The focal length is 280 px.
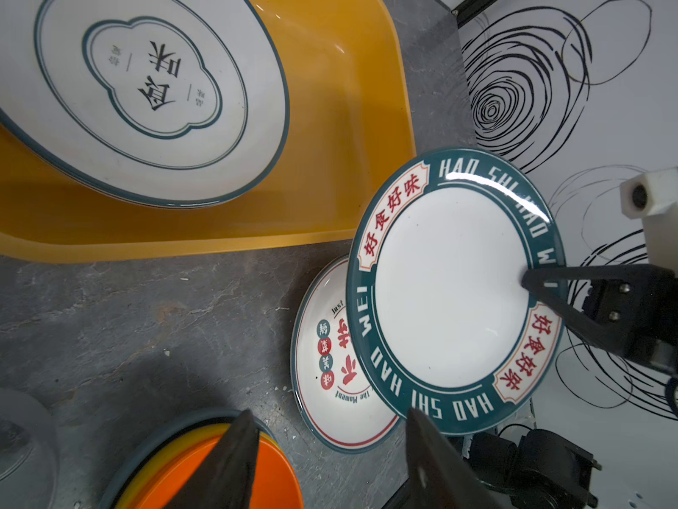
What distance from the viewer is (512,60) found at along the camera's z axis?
2.010 feet

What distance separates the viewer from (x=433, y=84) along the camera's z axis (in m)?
0.53

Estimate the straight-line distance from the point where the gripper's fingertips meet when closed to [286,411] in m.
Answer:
0.20

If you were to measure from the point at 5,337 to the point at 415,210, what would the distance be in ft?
0.88

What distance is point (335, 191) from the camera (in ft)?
1.10

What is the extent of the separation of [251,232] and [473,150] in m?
0.19

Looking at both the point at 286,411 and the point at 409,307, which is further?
the point at 286,411

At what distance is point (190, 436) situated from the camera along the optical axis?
0.17m

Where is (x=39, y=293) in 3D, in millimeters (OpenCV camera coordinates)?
(-185, 23, 170)

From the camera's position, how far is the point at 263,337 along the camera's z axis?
26.3cm

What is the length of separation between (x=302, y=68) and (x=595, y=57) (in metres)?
0.55

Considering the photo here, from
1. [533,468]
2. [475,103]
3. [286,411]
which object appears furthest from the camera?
[475,103]

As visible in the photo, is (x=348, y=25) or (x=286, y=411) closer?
(x=286, y=411)

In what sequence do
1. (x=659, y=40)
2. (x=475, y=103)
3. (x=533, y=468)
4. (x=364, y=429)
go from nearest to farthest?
1. (x=364, y=429)
2. (x=533, y=468)
3. (x=659, y=40)
4. (x=475, y=103)

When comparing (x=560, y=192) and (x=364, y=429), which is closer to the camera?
(x=364, y=429)

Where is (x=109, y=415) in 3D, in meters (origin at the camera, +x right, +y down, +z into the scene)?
(-0.154, 0.101, 0.185)

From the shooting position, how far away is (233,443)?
0.07 metres

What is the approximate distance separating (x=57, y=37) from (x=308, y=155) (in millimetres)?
199

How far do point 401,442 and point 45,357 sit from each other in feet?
1.22

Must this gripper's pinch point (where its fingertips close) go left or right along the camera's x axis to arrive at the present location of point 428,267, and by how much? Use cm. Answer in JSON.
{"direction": "right", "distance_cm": 7.2}

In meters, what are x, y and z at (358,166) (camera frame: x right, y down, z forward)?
(0.024, -0.104, 0.364)

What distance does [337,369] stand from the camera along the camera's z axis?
0.31 metres

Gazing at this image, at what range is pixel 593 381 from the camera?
58.1cm

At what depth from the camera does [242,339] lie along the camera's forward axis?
0.25m

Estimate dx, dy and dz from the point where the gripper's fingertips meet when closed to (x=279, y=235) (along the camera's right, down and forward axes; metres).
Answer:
(-0.039, -0.064, 0.106)

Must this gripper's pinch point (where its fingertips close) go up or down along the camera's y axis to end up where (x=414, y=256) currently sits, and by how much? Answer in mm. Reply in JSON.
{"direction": "up", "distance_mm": 51}

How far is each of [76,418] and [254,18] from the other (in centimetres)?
30.3
